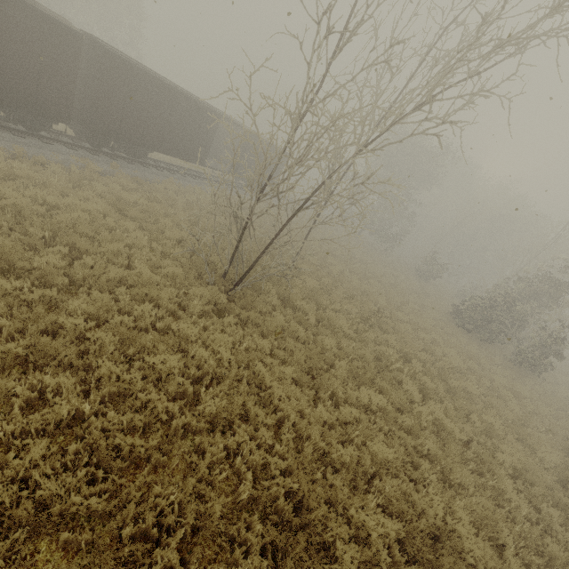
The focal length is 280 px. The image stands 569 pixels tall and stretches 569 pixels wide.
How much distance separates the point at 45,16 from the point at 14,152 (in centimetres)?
531

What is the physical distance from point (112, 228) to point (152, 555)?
9.37m

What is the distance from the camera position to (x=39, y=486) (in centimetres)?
336

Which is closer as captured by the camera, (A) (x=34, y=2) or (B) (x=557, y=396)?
(A) (x=34, y=2)

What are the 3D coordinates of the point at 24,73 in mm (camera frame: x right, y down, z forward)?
(-10133, -8228, 11086)

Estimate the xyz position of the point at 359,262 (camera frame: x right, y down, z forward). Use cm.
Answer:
(607, -176, 2300)

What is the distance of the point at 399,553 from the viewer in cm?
499

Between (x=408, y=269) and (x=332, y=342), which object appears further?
(x=408, y=269)

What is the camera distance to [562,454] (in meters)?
10.1

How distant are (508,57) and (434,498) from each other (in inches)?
441

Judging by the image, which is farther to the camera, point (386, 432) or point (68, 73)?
point (68, 73)

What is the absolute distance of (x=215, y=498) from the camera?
13.3 feet

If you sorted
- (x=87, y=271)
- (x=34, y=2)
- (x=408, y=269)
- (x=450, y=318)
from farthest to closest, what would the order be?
(x=408, y=269), (x=450, y=318), (x=34, y=2), (x=87, y=271)

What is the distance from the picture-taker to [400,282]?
79.0ft

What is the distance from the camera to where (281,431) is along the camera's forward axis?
19.5ft

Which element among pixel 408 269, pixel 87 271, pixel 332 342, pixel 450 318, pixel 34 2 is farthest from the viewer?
pixel 408 269

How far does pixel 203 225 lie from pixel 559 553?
48.1 ft

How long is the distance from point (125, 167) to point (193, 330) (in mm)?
13914

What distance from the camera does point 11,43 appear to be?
1040 cm

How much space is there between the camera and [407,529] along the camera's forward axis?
499 centimetres

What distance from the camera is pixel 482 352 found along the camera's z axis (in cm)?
1736

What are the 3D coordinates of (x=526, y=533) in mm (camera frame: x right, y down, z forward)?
(5336, 5492, 6266)

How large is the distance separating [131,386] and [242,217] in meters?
5.87
